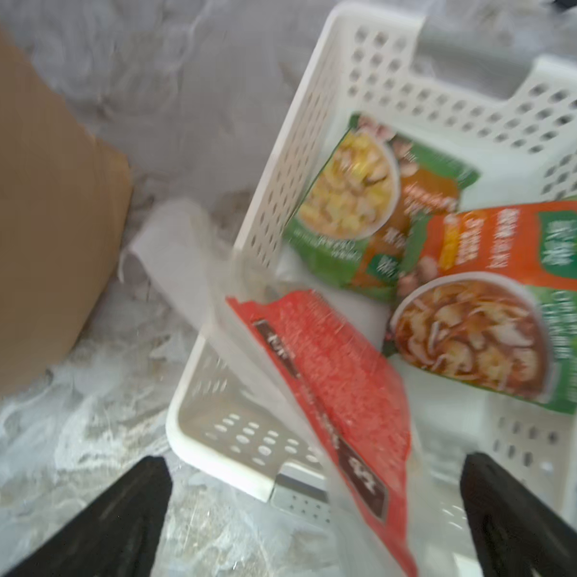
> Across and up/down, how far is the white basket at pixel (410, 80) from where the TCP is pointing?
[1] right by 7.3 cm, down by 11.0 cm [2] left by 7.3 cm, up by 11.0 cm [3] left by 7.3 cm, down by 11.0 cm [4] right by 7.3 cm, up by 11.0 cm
[4]
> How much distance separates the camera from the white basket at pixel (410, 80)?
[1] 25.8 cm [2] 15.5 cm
[1]
